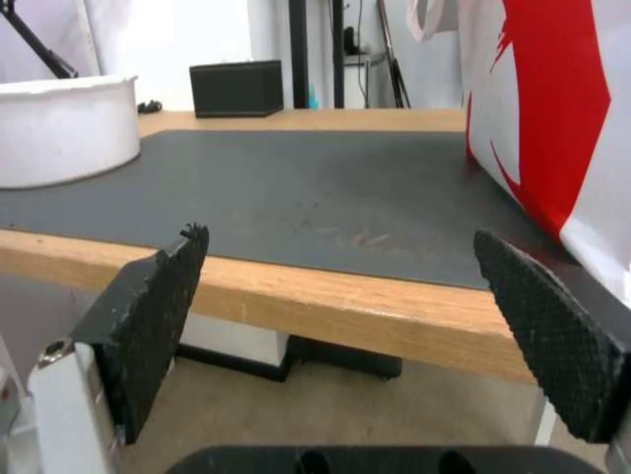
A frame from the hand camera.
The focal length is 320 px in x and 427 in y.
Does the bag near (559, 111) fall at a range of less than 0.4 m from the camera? yes
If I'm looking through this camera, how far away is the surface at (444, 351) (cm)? 19.8 cm
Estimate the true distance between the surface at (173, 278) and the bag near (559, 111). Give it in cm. 22.3 cm
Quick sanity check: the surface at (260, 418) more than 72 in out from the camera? no
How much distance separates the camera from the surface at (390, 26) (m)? 2.748 m
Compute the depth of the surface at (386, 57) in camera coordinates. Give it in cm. 257.6 cm
